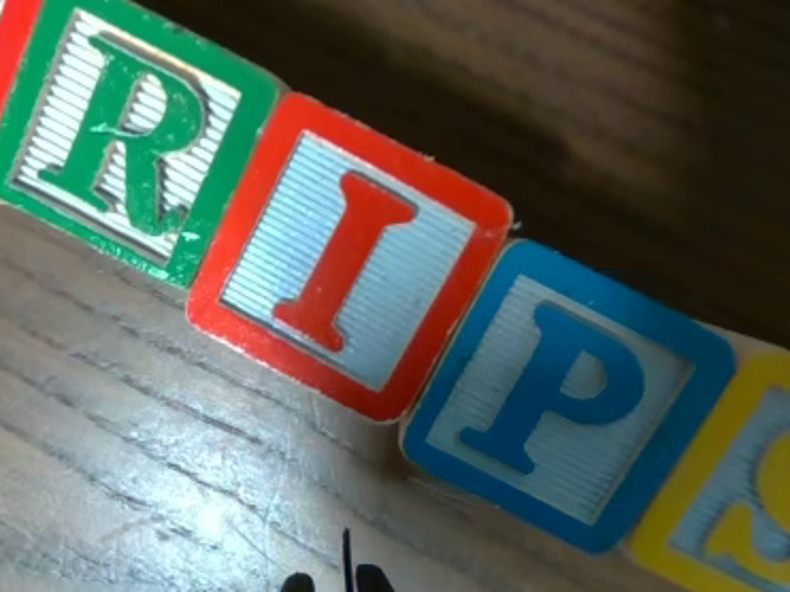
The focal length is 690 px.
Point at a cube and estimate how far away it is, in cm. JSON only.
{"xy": [580, 382], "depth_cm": 8.0}
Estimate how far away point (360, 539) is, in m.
0.121
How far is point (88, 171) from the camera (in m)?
0.084
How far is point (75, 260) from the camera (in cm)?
11.7
